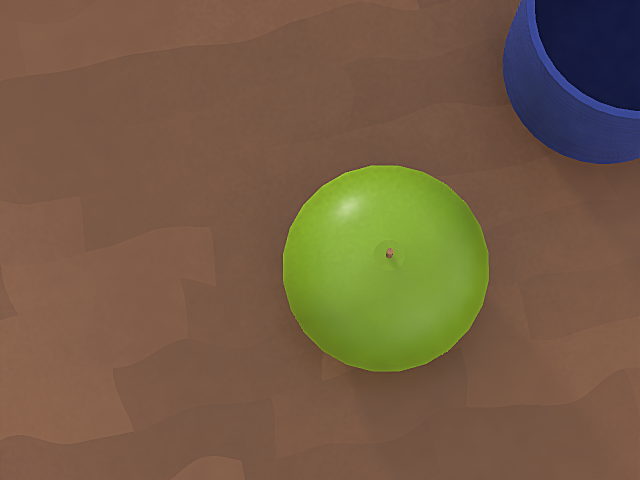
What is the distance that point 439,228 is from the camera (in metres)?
0.685

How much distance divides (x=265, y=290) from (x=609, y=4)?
190 millimetres

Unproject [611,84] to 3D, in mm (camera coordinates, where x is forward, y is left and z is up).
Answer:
(761, -123, 66)

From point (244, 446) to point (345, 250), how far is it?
0.361 ft

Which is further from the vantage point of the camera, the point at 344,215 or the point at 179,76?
the point at 179,76

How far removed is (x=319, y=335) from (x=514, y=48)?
14.0 cm

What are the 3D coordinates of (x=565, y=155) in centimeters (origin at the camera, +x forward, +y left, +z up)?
(76.0, -10.3, 3.6)

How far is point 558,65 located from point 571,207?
0.061 metres

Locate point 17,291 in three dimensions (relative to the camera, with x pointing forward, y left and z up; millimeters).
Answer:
(752, 126, -21)

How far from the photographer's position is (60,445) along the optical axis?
2.438 ft

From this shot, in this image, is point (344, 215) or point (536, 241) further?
point (536, 241)

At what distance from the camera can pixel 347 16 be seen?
77.0cm

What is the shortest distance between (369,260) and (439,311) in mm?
34

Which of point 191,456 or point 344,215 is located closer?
point 344,215

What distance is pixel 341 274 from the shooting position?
0.681m

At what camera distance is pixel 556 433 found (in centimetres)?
74.4

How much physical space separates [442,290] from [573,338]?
0.092 metres

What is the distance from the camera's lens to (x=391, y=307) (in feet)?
2.228

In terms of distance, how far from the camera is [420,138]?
2.500 ft

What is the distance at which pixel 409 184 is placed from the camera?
69.4 centimetres

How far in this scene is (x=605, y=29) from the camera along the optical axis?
30.12 inches
